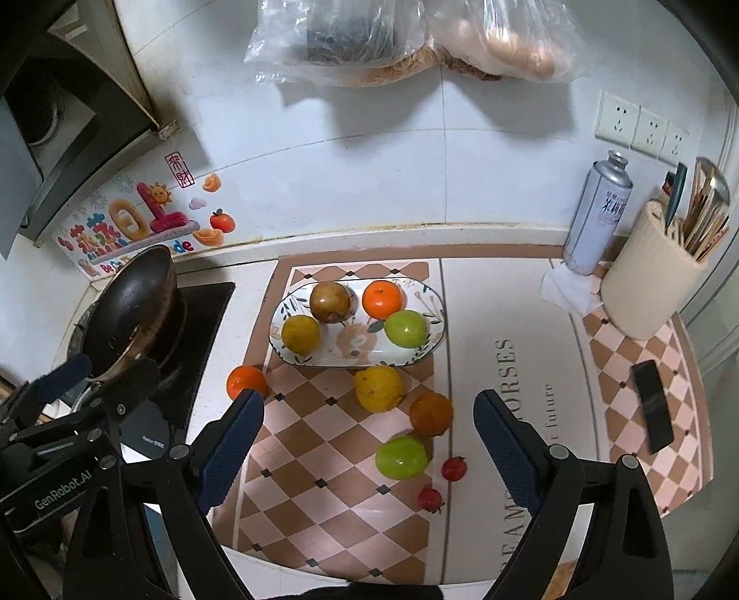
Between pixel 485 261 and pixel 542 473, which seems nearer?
pixel 542 473

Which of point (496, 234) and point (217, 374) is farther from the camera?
point (496, 234)

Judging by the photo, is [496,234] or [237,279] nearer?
[496,234]

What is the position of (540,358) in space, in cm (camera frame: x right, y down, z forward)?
(26.1, 6.7, 37.2)

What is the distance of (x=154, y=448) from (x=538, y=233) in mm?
842

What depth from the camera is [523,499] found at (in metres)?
0.063

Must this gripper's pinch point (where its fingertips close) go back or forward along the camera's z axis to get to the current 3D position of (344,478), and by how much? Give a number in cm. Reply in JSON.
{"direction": "forward", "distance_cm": 20.0}

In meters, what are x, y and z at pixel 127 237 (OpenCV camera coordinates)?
(-0.649, -0.206, 0.547)

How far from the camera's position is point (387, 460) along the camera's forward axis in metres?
0.297

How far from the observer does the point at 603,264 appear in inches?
17.25

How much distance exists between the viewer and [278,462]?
0.353m

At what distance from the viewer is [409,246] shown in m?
0.541

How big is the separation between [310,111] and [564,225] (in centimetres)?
51.1

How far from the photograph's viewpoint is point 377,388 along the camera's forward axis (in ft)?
1.103

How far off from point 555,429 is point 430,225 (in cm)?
40.6

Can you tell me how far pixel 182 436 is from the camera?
1.264ft

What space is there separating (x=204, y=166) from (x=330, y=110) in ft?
0.835

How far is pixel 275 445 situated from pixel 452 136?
0.526 m

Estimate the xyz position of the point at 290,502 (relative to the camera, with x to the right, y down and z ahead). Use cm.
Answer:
(-10.4, 25.6, 31.7)

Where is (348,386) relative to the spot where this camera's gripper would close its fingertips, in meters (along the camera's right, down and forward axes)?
(-0.028, 0.069, 0.276)

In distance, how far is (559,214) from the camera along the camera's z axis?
0.440 m

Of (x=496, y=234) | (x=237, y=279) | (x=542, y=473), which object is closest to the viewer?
(x=542, y=473)

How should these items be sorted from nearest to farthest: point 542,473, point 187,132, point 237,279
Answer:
point 542,473 < point 187,132 < point 237,279

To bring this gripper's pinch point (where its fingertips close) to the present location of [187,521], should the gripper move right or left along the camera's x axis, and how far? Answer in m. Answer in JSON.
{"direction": "left", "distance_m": 0.044}

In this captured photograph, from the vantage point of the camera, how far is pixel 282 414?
1.295ft

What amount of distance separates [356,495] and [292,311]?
1.029 ft

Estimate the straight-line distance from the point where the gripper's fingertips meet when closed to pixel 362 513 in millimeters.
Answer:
275
